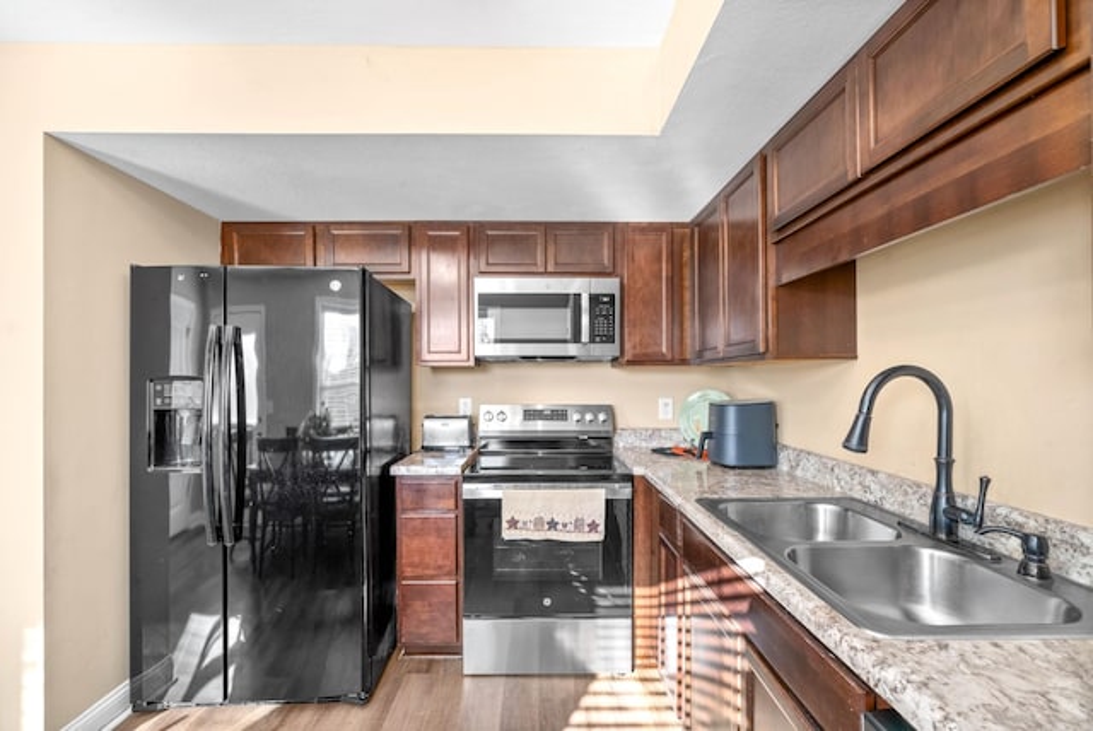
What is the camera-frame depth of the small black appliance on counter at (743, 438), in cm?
220.9
